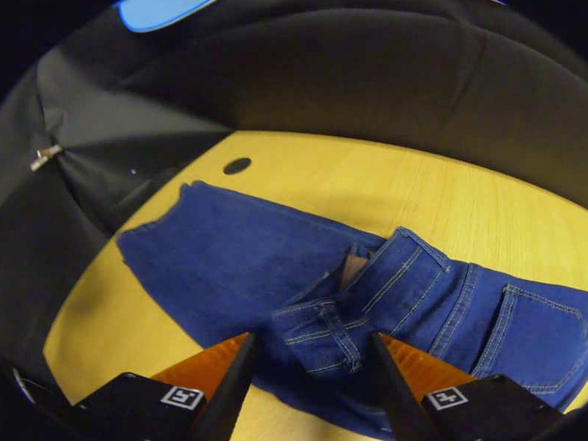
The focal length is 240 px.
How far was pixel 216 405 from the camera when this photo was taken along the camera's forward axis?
0.200 ft

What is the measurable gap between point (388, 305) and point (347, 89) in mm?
304

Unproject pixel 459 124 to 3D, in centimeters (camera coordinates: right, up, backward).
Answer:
(21.3, 15.2, -23.5)

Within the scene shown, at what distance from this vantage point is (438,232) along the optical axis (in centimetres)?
23.4

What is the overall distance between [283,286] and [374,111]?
0.29 meters

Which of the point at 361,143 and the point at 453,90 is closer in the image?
the point at 453,90

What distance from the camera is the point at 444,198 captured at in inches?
10.21

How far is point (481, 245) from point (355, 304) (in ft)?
0.56

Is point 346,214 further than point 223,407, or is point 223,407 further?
point 346,214

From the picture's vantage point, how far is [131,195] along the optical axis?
0.46 m

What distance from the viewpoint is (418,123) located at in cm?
27.7

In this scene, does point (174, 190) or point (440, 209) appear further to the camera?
point (174, 190)

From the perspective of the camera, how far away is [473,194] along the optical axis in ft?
0.82

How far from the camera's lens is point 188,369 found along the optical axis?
8.7cm

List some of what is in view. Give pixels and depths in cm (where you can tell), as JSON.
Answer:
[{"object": "black cloth wall", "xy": [350, 80], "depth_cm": 25.7}, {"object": "cuffs", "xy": [174, 218]}, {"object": "denim", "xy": [232, 257]}, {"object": "metal clip", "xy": [46, 154]}]

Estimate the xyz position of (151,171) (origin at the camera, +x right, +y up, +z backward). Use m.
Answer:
(-0.335, 0.137, -0.481)

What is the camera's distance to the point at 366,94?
271mm

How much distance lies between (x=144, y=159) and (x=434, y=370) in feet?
2.00
